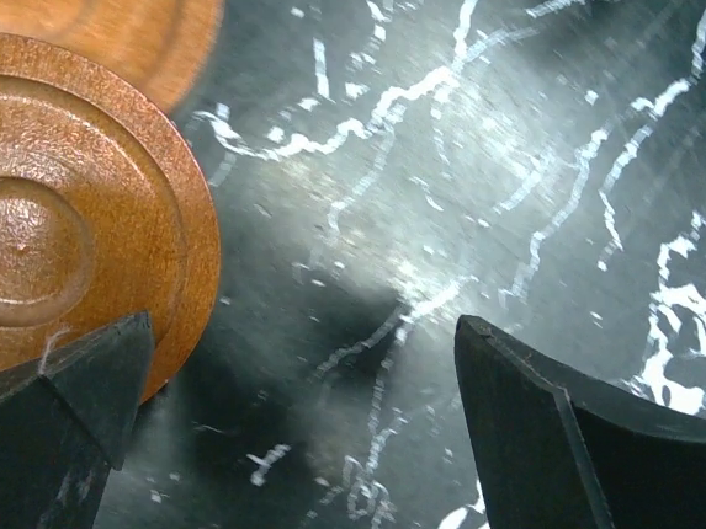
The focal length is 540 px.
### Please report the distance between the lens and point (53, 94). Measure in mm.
About 134 mm.

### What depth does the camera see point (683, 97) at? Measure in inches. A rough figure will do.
About 8 in.

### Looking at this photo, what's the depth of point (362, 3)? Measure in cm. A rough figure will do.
About 17 cm.

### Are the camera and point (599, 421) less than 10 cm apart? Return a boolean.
True

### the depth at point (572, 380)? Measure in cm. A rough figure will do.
About 10 cm.

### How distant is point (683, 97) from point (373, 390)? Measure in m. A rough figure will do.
About 0.15 m.

